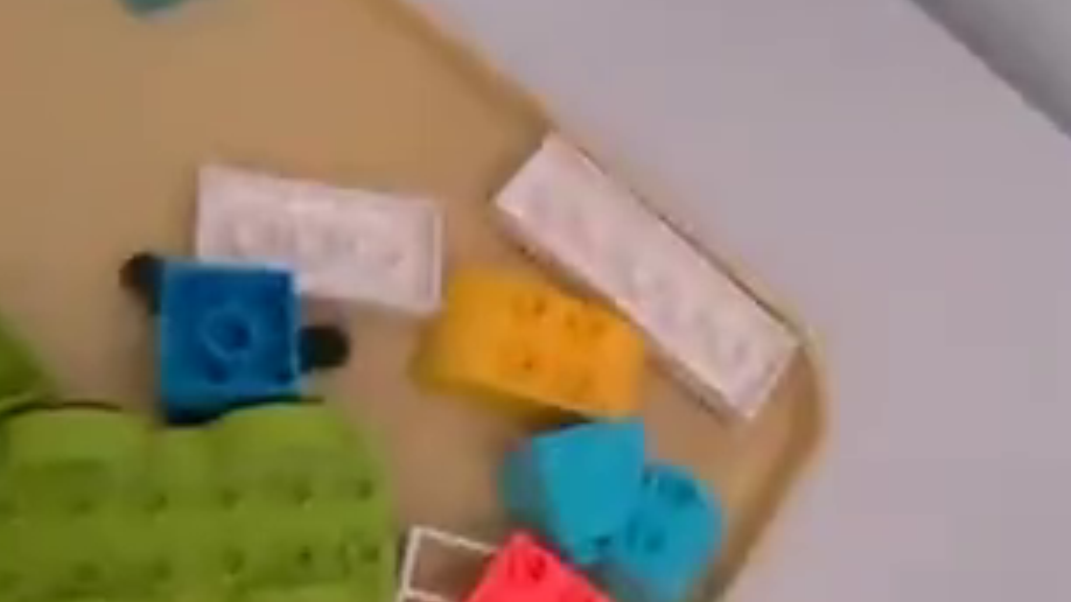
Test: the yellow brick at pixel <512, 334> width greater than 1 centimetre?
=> yes
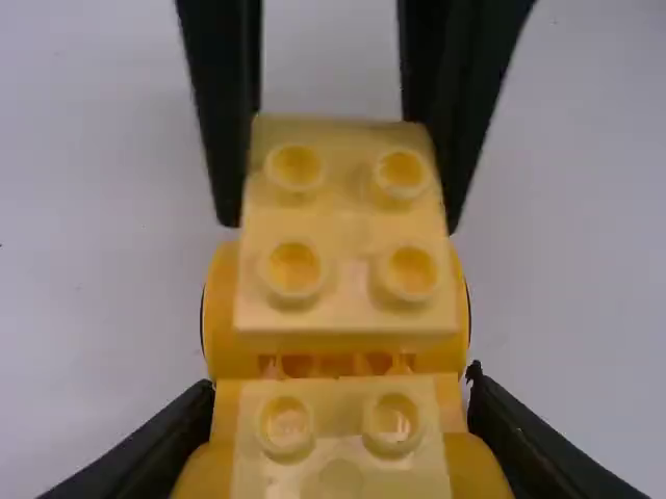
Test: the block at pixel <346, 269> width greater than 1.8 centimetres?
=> yes
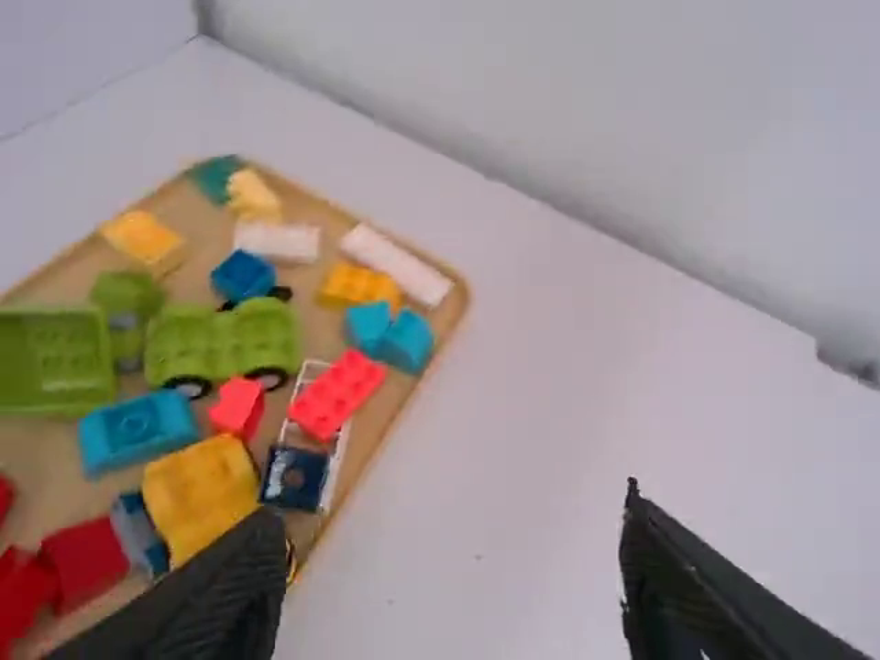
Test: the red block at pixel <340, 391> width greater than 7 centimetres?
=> no
